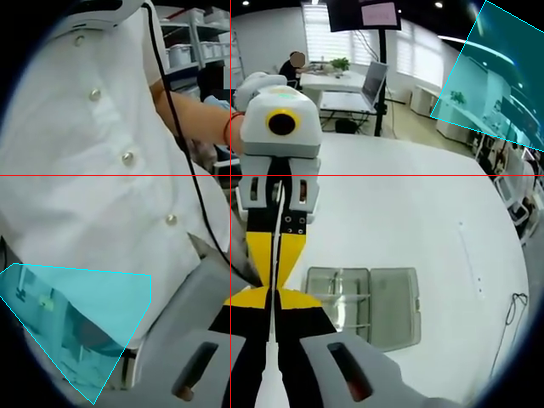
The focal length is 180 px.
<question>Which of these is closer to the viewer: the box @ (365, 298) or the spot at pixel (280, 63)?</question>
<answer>The box @ (365, 298).</answer>
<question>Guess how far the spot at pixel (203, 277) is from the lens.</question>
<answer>Approx. 23.0 cm.</answer>
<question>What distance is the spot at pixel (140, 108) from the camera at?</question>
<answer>Approx. 13.9 cm.</answer>
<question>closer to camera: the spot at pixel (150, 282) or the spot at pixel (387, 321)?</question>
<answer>The spot at pixel (150, 282).</answer>
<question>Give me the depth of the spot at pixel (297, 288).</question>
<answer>Approx. 32.7 cm.</answer>
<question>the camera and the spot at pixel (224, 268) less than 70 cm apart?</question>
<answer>Yes.</answer>
